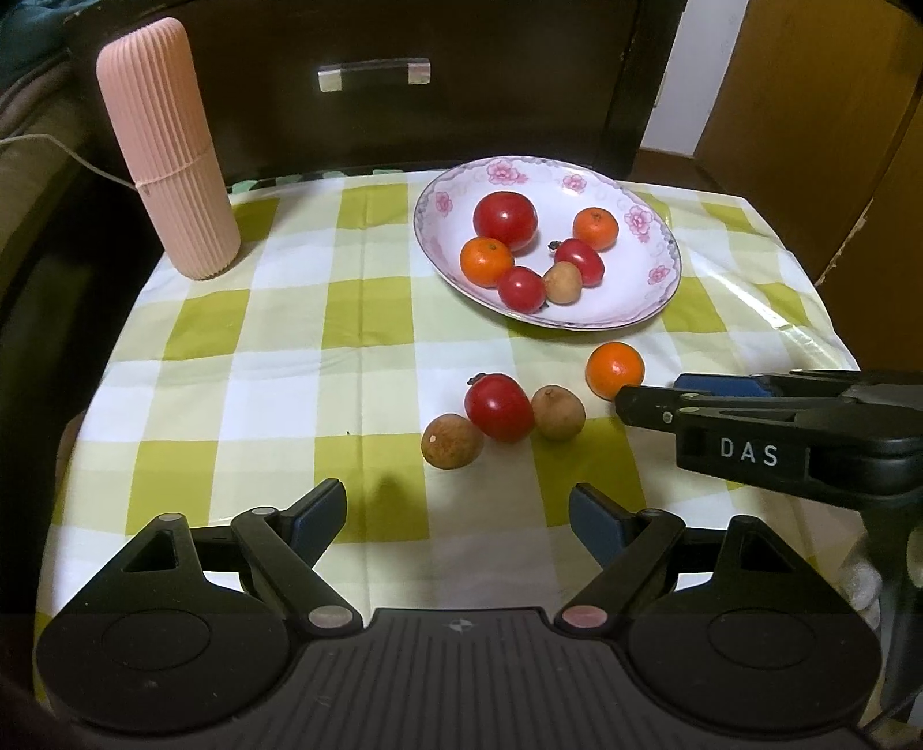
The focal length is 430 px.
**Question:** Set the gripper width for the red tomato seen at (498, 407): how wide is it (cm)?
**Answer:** About 4 cm, judging by the image.

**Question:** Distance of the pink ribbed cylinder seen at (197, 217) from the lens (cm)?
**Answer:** The camera is 23 cm from the pink ribbed cylinder seen at (197, 217).

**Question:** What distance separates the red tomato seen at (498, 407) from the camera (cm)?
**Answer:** The camera is 21 cm from the red tomato seen at (498, 407).

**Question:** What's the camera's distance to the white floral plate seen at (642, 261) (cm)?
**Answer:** 28 cm from the camera.

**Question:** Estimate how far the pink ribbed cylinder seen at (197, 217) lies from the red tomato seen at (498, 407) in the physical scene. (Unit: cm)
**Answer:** I get 23 cm.

